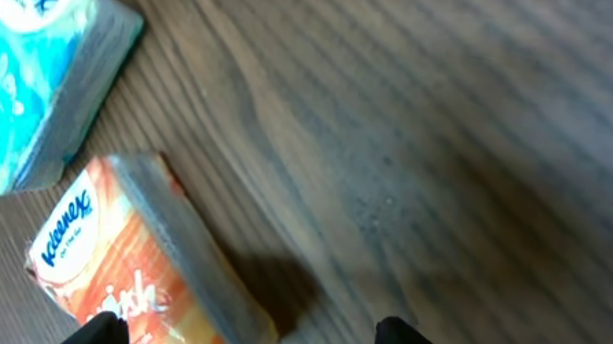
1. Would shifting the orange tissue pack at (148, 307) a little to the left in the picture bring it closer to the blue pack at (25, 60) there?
yes
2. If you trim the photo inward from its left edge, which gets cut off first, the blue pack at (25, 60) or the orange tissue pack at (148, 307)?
the blue pack
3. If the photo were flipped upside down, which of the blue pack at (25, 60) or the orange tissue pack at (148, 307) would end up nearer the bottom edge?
the blue pack
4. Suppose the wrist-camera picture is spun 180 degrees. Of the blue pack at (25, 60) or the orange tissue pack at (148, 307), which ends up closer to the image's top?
the orange tissue pack
